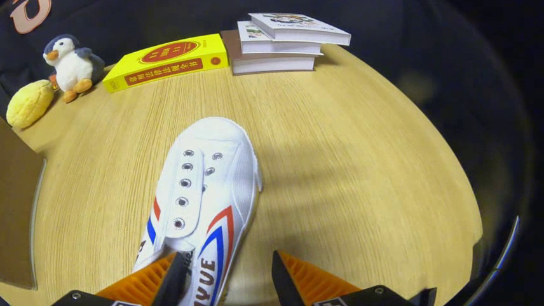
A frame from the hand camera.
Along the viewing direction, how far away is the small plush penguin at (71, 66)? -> 28.0 centimetres.
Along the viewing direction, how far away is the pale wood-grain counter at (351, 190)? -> 21.4 centimetres.
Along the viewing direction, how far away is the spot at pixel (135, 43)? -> 49.9 centimetres.
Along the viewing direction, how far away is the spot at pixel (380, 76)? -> 41.0 centimetres.
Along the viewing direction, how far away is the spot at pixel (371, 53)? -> 55.6 centimetres.
